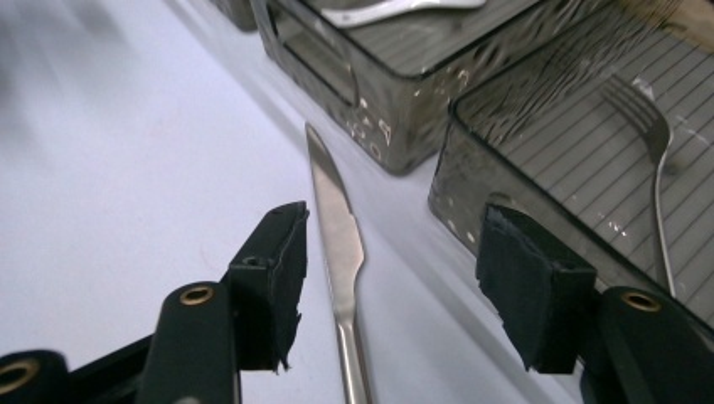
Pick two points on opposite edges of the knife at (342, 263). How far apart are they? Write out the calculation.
Real size ≈ 2.0 cm
Edges: (326, 266), (365, 260)
Size in the image = √((365 - 326)² + (266 - 260)²) = 39 px
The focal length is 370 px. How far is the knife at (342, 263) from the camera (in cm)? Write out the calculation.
Depth = focal length · real size / size in the image = 370 · 2.0 / 39 = 19.0 cm
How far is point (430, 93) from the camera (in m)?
0.164
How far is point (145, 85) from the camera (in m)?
0.263
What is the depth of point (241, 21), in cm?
27.5
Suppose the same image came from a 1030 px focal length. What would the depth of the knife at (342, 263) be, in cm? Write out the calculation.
Depth = focal length · real size / size in the image = 1030 · 2.0 / 39 = 52.8 cm
